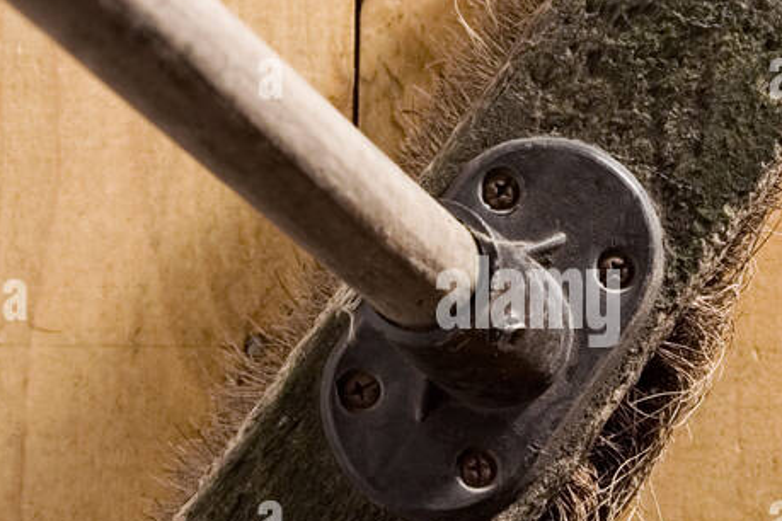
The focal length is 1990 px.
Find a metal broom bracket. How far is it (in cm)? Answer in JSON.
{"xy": [498, 336], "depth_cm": 41.8}
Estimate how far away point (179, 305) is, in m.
0.515
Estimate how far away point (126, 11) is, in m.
0.315
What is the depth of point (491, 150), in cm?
45.2
